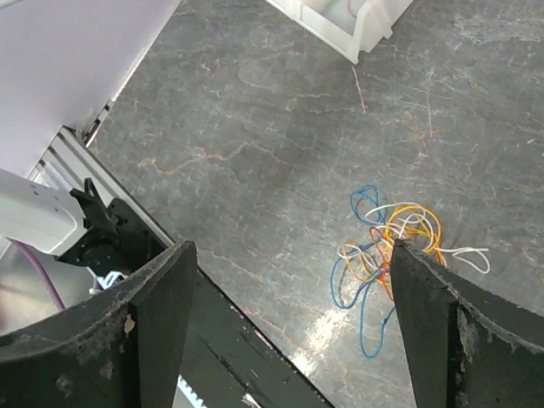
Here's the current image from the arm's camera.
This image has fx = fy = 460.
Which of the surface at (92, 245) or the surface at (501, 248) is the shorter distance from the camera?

the surface at (501, 248)

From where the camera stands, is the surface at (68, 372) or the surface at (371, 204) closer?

the surface at (68, 372)

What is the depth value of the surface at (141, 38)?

approx. 83.0 cm

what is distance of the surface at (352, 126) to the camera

approx. 56.2 cm

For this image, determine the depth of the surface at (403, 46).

approx. 55.1 cm

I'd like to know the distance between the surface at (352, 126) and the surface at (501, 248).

approx. 22.2 cm

